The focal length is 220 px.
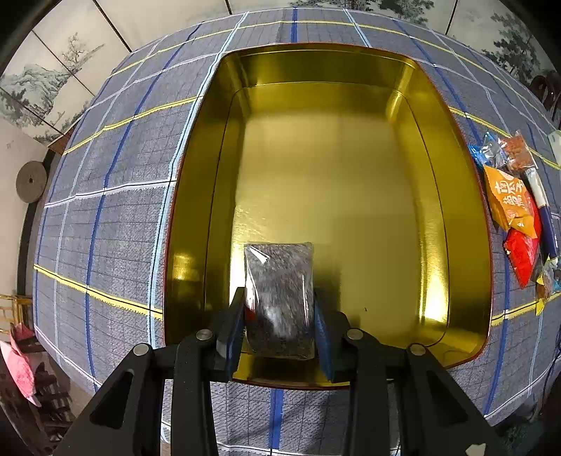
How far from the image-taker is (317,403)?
0.115 metres

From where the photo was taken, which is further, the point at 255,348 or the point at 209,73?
the point at 209,73

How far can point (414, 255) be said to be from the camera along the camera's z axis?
12.9 cm

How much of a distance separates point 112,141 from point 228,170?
200mm

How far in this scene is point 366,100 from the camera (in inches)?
6.39

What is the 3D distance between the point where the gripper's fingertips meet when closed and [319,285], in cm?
2.7

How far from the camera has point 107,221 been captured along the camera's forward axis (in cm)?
16.9

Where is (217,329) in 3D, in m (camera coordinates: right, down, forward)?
(-0.025, 0.037, 0.080)

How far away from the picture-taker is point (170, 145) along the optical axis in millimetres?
177

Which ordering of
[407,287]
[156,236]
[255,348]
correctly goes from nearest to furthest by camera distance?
[255,348]
[407,287]
[156,236]

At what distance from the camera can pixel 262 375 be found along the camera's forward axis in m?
0.086

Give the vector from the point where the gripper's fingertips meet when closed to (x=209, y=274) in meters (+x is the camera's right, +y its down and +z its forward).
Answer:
(-0.047, -0.011, 0.007)

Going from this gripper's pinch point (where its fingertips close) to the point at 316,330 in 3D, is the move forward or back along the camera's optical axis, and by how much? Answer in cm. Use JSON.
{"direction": "back", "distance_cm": 3.6}

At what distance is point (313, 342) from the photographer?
0.097 metres

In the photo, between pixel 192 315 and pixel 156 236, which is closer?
pixel 192 315

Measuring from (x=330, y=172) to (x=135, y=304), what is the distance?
0.623ft

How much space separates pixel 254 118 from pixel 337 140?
0.076 metres

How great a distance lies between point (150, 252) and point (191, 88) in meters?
0.195

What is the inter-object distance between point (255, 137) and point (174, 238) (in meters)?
0.110

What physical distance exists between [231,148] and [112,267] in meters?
0.153

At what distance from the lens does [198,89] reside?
194 millimetres

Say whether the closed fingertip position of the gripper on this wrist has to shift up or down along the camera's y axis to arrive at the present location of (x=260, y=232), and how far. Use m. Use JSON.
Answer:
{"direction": "up", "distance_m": 0.039}

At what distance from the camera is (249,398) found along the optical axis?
12.0 cm

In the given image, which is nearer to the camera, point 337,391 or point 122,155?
point 337,391

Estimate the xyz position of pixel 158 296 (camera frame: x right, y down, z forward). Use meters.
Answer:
(-0.093, 0.045, 0.144)

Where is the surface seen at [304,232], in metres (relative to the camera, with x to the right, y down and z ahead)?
(0.016, -0.004, 0.143)

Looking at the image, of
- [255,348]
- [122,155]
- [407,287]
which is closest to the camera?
[255,348]
